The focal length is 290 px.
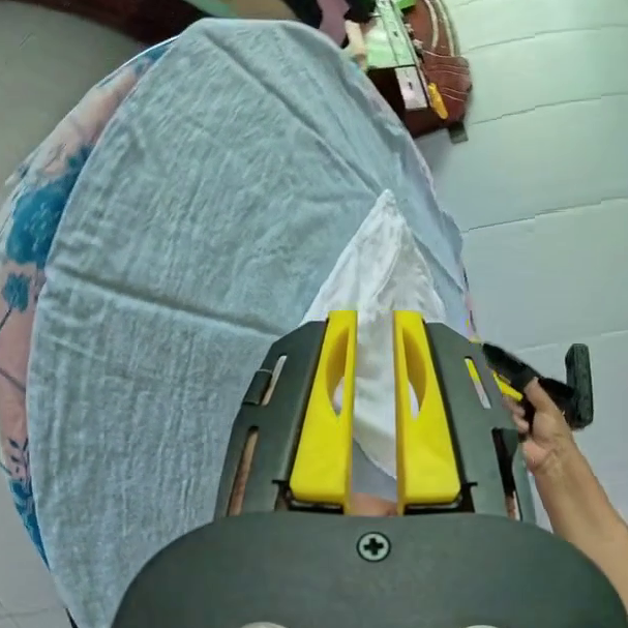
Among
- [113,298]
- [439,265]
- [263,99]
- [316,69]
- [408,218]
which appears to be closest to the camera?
[113,298]

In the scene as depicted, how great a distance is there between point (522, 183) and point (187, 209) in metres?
1.798

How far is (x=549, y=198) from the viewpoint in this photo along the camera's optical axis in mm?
1208

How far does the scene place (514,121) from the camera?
129.5cm

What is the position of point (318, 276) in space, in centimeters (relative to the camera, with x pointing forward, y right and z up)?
(40.2, 0.5, 5.1)

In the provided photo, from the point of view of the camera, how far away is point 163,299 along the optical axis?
0.231 meters

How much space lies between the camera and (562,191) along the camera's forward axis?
1155 millimetres

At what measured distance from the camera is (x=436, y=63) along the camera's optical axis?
1.462 m

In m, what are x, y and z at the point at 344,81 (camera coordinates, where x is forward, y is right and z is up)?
(0.568, 0.043, 0.551)

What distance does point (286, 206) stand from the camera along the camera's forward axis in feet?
1.225

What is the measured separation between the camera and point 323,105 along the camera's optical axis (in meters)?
0.487

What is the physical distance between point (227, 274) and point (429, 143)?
1966 millimetres

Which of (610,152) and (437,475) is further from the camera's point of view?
(610,152)

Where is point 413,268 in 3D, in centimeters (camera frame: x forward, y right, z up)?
(67.0, 23.6, 11.2)

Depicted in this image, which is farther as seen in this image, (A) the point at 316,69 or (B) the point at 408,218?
(B) the point at 408,218

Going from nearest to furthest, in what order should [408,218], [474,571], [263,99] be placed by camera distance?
[474,571]
[263,99]
[408,218]

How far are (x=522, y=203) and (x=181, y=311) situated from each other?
1790 mm

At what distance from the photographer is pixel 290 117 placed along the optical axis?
1.319ft

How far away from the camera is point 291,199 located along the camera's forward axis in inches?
15.09

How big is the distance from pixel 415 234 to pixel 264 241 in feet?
1.941

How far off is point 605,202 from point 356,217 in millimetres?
1612

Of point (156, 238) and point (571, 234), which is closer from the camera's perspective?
point (156, 238)

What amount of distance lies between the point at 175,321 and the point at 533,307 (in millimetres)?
1681
